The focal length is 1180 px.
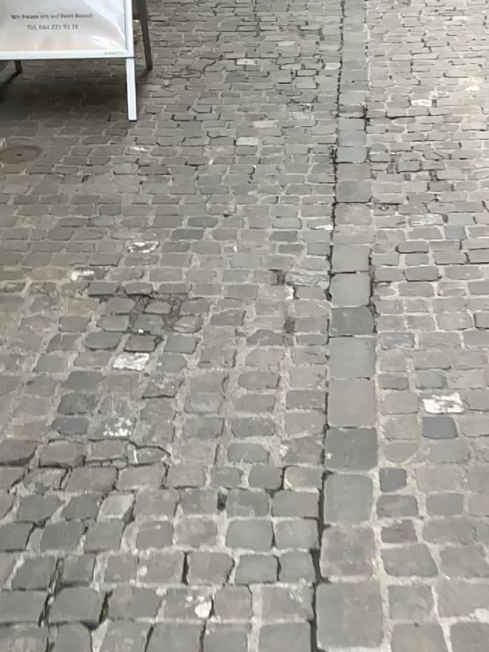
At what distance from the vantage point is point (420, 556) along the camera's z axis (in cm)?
233

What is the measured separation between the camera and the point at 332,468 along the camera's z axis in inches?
103

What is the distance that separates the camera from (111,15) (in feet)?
15.7

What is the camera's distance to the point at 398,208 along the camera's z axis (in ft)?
12.7

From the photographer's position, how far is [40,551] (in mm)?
2403

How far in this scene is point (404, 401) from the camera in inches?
112

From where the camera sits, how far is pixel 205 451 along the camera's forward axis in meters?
2.70

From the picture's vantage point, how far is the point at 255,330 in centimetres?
320

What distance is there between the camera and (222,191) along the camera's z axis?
13.3 feet
